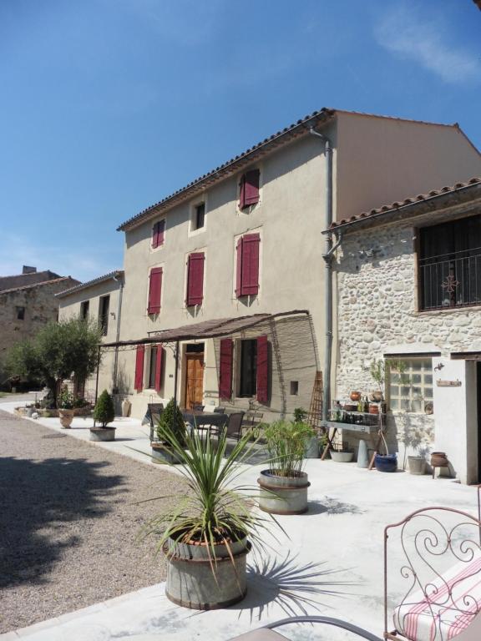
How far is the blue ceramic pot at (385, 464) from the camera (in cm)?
780.9
